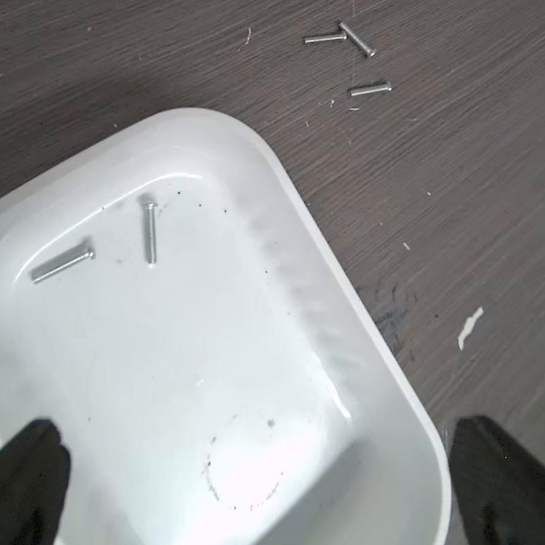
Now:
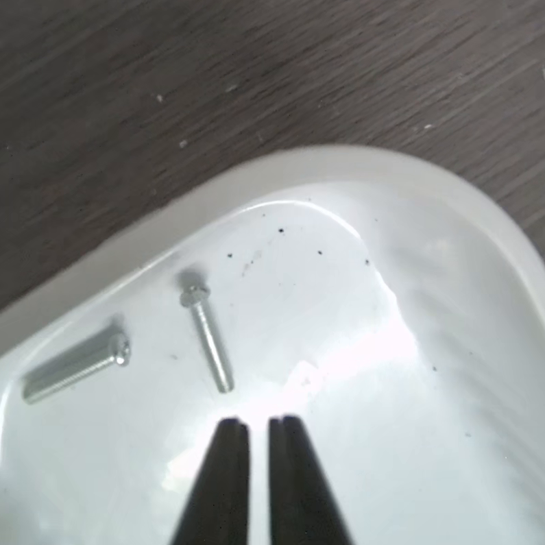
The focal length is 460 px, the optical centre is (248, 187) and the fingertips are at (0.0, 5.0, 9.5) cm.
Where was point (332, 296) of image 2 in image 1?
[208, 230]
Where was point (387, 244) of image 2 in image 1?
[234, 196]
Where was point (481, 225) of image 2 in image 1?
[269, 161]
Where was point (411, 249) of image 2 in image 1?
[245, 192]
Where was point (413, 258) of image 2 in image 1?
[246, 199]
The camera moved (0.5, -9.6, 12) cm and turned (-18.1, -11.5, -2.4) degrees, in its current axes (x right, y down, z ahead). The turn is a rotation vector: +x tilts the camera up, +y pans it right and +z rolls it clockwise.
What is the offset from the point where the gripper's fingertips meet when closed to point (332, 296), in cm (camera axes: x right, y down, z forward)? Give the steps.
Match in image 1: (208, 230)
Lens distortion: small
Corrected for the turn = (208, 230) rotated by (18.1, 11.5, 2.4) degrees = (303, 83)
Shift in y = 83 - 296 = -213 px
Pixels from centre = 83 - 187 = -104 px
Depth = (focal length · move down - pixels from centre · move ahead) / shift = (460 · (-9.6) - (-104) · 12) / (-213) = (-4416 - (-1248)) / (-213) = -3168 / (-213) = 14.9 cm
Right of the camera ≈ 2.7 cm
Down from the camera ≈ 3.3 cm
Offset = (right, down, depth) - fingertips = (2.7, 3.3, 14.9) - (0.0, 5.0, 9.5) = (2.7, -1.7, 5.4) cm
Would closing now pinch that exact spot? no
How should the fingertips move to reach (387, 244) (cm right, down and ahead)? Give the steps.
Match in image 1: (234, 196)
Lens distortion: small
Corrected for the turn = (234, 196) rotated by (18.1, 11.5, 2.4) degrees = (332, 46)
Shift in y = 46 - 244 = -198 px
Pixels from centre = 46 - 187 = -141 px
Depth = (focal length · move down - pixels from centre · move ahead) / shift = (460 · (-9.6) - (-141) · 12) / (-198) = (-4416 - (-1692)) / (-198) = -2724 / (-198) = 13.8 cm
Right of the camera = (x - centre x) · depth / focal length = (387 - 248) · 13.8 / 460 = 4.2 cm
Down from the camera = (y - centre y) · depth / focal length = (244 - 187) · 13.8 / 460 = 1.7 cm
Offset = (right, down, depth) - fingertips = (4.2, 1.7, 13.8) - (0.0, 5.0, 9.5) = (4.2, -3.3, 4.3) cm
Would closing now pinch that exact spot? no
